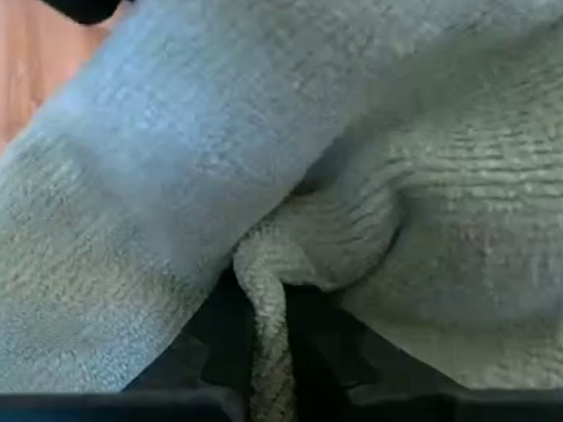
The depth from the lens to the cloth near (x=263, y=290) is 3.4 inches.
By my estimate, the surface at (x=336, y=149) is 3.3 inches from the camera.
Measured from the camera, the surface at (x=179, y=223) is 3.3 inches away.
